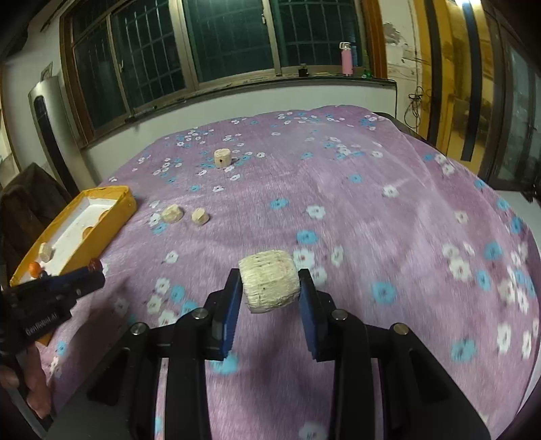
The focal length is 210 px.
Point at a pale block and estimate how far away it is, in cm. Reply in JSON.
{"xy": [269, 275], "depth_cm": 10.1}
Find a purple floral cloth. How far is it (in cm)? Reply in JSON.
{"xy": [393, 229], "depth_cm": 18.0}
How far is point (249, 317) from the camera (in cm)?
15.3
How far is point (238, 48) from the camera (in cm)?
102.0
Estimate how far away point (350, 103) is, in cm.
107.4
